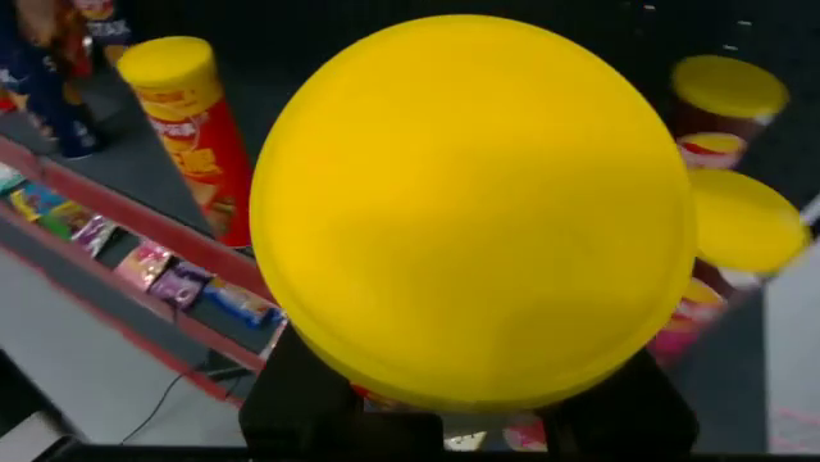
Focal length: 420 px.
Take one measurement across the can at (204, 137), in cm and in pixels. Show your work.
Actual size ≈ 6.1 cm
Opposite edges: (171, 157), (233, 120)
Apparent size = sqrt((233 - 171)^2 + (157 - 120)^2) = 72 px
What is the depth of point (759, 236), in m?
0.194
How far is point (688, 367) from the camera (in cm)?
36.9
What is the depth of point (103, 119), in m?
0.633
